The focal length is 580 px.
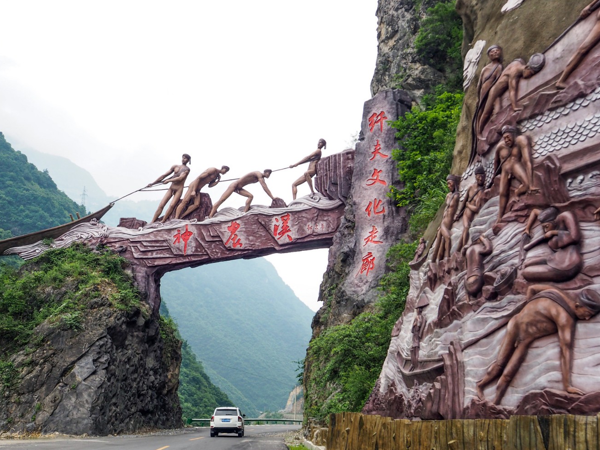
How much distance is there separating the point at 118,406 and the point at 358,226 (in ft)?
31.0

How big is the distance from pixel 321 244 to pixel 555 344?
12.9m

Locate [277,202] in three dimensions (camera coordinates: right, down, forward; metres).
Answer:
(-0.75, -0.75, 19.12)

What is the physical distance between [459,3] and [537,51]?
3626mm

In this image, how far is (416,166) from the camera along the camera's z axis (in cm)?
1506

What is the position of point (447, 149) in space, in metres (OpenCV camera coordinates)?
(3.28, -1.67, 12.87)

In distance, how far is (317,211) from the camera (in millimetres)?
18115

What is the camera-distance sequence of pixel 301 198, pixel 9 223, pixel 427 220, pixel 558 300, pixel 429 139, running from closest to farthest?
pixel 558 300, pixel 427 220, pixel 429 139, pixel 301 198, pixel 9 223

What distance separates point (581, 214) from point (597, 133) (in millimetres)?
895

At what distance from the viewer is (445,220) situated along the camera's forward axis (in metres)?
8.53

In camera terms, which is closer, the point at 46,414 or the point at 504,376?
the point at 504,376

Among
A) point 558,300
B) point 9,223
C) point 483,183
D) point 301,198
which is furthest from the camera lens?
point 9,223

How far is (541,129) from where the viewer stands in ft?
22.4

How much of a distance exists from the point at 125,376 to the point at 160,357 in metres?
2.77

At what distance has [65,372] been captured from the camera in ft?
56.9

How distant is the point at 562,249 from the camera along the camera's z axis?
19.9ft

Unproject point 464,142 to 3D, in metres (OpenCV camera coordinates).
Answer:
(2.60, -1.31, 9.17)

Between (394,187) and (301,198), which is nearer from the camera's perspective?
(394,187)

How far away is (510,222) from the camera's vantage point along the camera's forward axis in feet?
22.9

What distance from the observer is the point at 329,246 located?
18.5 m

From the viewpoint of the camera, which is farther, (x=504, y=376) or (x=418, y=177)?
(x=418, y=177)

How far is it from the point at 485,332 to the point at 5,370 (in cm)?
1589

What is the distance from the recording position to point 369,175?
1626cm
